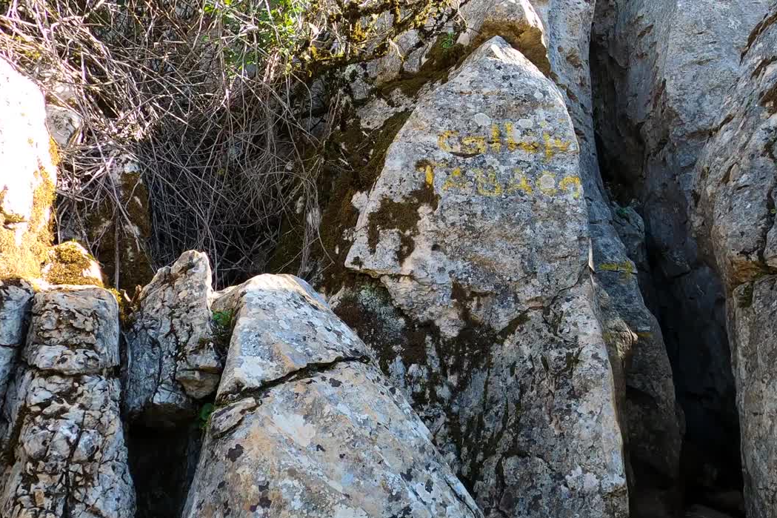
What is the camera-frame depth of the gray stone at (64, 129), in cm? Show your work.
Edge pixels: (63, 107), (63, 149)
Actual span across the view ~ 20.3 cm
Span in the image = 149 - 107 = 42 px
Focal length ~ 720 px
Distance = focal length * actual span / span in the image = 720 * 20.3 / 42 = 348.0 cm
